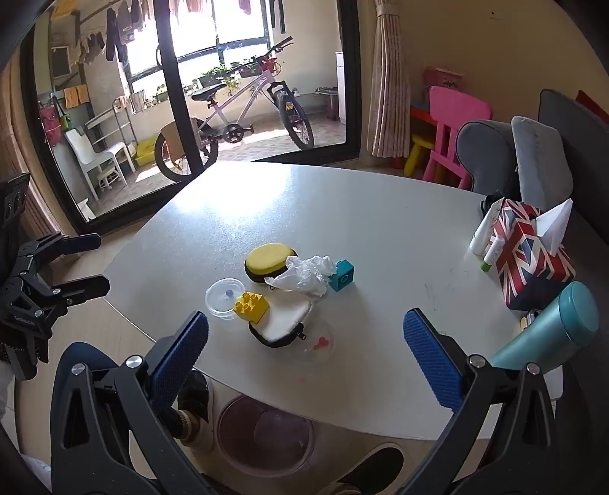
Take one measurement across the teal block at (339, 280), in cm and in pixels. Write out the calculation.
True span ≈ 4.2 cm
Edges: (334, 290), (350, 263)
Span in pixels = sqrt((350 - 334)^2 + (290 - 263)^2) = 31 px
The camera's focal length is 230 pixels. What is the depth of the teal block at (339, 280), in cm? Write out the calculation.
Distance = focal length * true span / span in pixels = 230 * 4.2 / 31 = 31.2 cm
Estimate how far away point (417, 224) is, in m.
0.406
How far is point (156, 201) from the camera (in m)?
1.336
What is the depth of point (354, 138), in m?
1.520
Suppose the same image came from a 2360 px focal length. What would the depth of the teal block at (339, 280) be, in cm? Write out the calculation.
Distance = focal length * true span / span in pixels = 2360 * 4.2 / 31 = 319.7 cm
